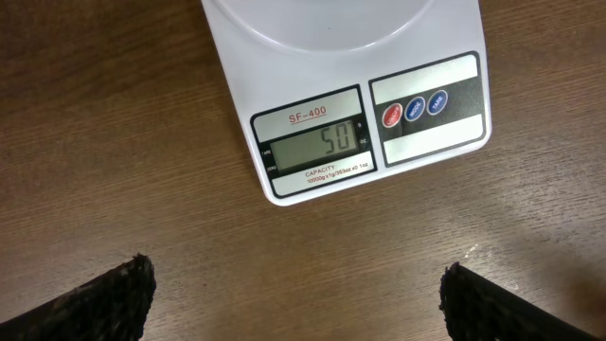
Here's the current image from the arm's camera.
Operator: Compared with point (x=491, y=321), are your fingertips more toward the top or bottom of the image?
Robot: top
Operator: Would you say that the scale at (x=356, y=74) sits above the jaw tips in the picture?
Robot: yes
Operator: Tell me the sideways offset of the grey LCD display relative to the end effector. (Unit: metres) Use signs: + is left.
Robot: -0.016
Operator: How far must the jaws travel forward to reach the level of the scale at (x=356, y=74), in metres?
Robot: 0.117
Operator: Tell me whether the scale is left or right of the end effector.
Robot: right
